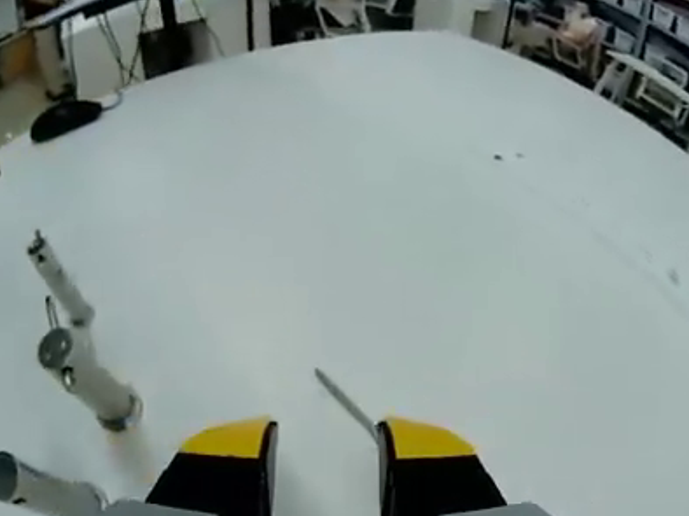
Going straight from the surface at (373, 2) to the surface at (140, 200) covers 145.7 in.
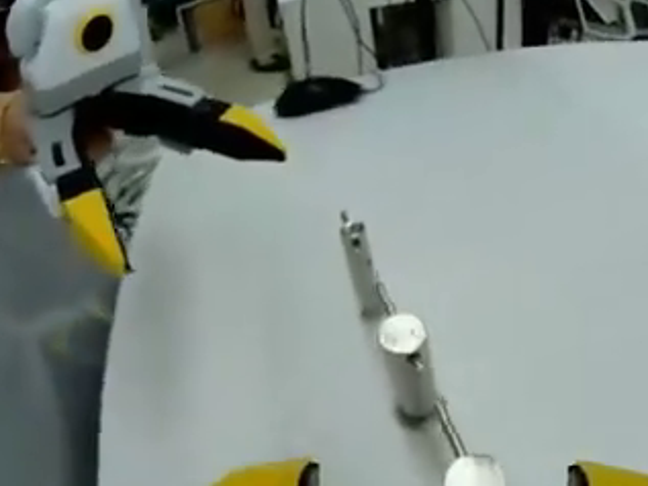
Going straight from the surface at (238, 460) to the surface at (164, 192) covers 13.1 in.
